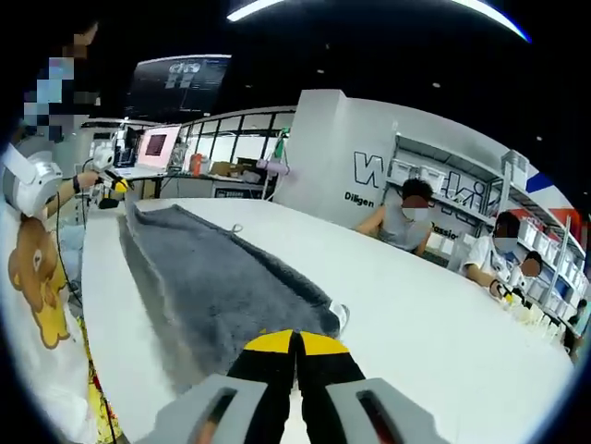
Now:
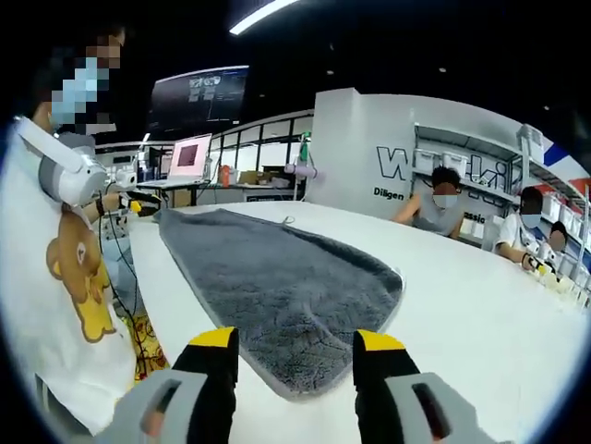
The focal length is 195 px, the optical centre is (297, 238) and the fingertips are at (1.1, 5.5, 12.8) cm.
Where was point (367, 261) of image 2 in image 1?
[309, 290]
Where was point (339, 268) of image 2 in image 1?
[277, 294]
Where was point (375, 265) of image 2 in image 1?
[316, 295]
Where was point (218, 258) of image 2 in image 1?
[160, 268]
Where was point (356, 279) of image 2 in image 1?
[293, 310]
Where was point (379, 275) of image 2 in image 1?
[318, 307]
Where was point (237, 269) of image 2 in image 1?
[175, 284]
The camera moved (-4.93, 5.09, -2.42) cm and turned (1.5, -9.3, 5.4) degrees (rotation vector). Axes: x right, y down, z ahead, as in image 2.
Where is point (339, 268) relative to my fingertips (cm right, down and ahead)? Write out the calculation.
Match in image 1: (277, 294)
Lens distortion: small
Without the rotation = (277, 294) rotated by (-1.5, 9.3, -5.4) degrees = (314, 300)
Parallax in y = 300 − 268 = 32 px
Pixels from centre = 300 − 238 = 62 px
Depth = (focal length × move down − pixels from centre × move ahead) / parallax = (195 × 5.09 − 62 × (-2.42)) / 32 = (992.55 − (-150.04)) / 32 = 1142.59 / 32 = 35.7 cm
Right of the camera ≈ 7.9 cm
Down from the camera ≈ 5.7 cm
Offset = (right, down, depth) − fingertips = (7.9, 5.7, 35.7) − (1.1, 5.5, 12.8) = (6.8, 0.2, 22.9) cm
Would closing now pinch that exact spot? no
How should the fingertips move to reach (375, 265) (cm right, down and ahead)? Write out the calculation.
Match in image 1: (316, 295)
Lens distortion: small
Without the rotation = (316, 295) rotated by (-1.5, 9.3, -5.4) degrees = (355, 299)
Parallax in y = 299 − 265 = 34 px
Pixels from centre = 299 − 238 = 61 px
Depth = (focal length × move down − pixels from centre × move ahead) / parallax = (195 × 5.09 − 61 × (-2.42)) / 34 = (992.55 − (-147.62)) / 34 = 1140.17 / 34 = 33.5 cm
Right of the camera ≈ 14.3 cm
Down from the camera ≈ 4.9 cm
Offset = (right, down, depth) − fingertips = (14.3, 4.9, 33.5) − (1.1, 5.5, 12.8) = (13.2, -0.6, 20.7) cm
Would closing now pinch that exact spot? no
